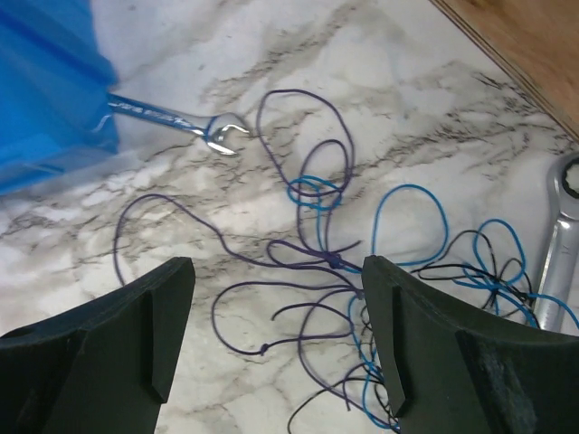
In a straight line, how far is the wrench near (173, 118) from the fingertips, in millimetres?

158

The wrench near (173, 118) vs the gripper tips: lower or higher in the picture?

higher

